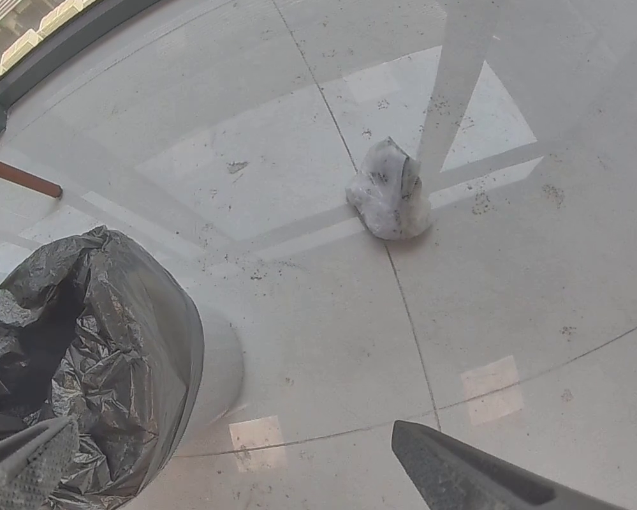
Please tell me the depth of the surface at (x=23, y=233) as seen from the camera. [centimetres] Approximately 50.4 cm.
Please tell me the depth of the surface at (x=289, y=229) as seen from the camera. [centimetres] Approximately 43.6 cm.
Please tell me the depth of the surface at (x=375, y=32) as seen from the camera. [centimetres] Approximately 48.5 cm.
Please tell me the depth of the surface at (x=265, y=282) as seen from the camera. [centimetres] Approximately 42.6 cm.
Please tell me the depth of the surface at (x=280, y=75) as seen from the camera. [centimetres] Approximately 48.9 cm.
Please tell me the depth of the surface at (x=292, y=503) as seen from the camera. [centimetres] Approximately 36.0 cm.
